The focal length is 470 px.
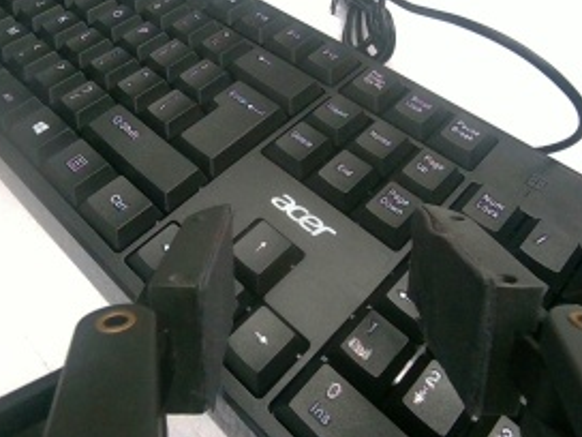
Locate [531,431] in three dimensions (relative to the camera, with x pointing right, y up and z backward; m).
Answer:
(0.035, -0.031, -0.068)

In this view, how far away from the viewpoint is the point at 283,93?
168mm

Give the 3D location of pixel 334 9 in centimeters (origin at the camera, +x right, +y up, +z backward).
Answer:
(2.3, 10.8, -23.9)

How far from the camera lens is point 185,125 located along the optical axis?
6.45 inches

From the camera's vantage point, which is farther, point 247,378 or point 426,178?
point 426,178

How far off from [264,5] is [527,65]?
0.407ft

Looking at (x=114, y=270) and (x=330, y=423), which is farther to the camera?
(x=114, y=270)

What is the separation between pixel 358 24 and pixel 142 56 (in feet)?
0.345

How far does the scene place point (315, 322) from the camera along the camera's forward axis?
125 millimetres

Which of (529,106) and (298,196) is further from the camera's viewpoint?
(529,106)

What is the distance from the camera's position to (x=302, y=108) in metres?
0.168

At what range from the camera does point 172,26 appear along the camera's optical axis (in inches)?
7.53

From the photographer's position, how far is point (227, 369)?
0.119m

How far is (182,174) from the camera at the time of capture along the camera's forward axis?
5.87 inches

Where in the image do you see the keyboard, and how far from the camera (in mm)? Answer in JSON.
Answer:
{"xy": [182, 97], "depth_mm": 168}

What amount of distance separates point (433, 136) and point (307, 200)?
51mm

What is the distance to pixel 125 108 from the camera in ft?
0.546

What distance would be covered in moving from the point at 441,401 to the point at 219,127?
108 mm

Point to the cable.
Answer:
[510,43]
